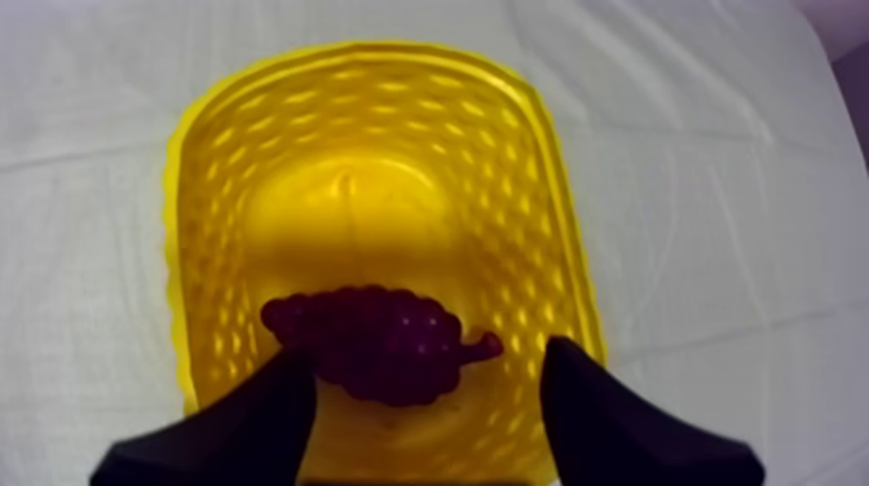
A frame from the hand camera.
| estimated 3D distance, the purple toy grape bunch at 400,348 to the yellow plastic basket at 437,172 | 0.117 meters |
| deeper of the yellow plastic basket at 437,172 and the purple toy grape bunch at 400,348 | the yellow plastic basket |
